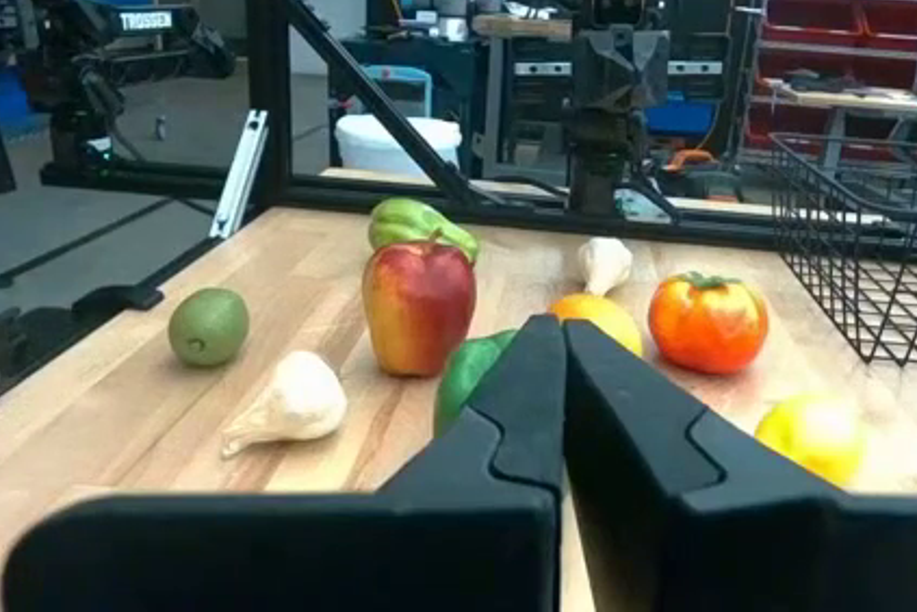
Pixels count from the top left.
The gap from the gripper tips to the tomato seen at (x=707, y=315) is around 38.6 cm.
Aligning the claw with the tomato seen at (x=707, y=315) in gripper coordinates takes 12.9 cm to the right and 16.7 cm down.
